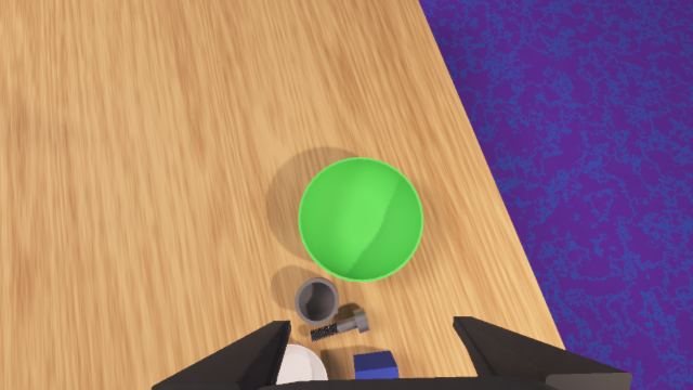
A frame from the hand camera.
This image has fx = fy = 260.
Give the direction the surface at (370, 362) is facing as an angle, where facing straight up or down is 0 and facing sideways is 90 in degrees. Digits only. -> 90
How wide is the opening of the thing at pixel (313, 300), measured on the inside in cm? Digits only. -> 4.8
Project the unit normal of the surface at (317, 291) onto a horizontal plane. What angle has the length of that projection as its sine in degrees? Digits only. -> 0
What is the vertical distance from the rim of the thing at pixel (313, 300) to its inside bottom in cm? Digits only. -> 3.7
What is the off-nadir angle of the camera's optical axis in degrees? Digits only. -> 12
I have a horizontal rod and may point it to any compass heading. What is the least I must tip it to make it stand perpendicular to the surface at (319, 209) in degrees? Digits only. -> 45
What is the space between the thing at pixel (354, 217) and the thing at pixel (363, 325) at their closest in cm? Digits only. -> 4.9
